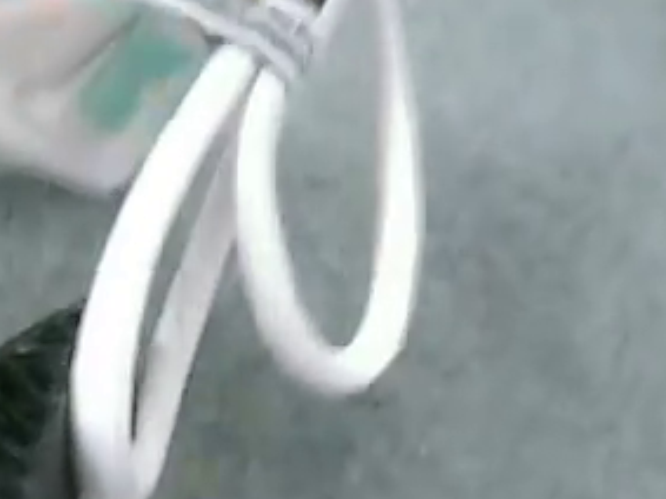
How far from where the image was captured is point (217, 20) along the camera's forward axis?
0.480 ft

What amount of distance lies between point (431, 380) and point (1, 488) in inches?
11.47

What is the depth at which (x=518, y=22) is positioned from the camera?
1.508ft

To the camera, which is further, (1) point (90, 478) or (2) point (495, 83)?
(2) point (495, 83)

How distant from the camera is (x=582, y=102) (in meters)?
0.455

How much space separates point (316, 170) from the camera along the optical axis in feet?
1.333

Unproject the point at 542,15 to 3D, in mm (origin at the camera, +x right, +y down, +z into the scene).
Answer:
(90, -101, 467)

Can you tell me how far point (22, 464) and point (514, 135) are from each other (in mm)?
357

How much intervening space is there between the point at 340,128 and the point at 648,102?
14.0 centimetres

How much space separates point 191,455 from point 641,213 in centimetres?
21.1

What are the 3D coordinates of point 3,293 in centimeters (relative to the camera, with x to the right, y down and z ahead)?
(-10.5, 1.4, 33.4)

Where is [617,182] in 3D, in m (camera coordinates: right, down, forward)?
(0.113, -0.028, 0.445)

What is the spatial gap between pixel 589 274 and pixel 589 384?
0.044 metres

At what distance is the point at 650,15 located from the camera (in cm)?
49.0

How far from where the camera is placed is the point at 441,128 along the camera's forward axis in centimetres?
42.4

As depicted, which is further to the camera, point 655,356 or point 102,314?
point 655,356

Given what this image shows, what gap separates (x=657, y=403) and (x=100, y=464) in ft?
1.085

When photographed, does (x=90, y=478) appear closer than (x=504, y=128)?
Yes

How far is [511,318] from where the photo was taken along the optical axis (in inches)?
15.80

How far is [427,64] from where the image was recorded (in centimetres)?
43.4

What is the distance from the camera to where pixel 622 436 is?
0.400 meters
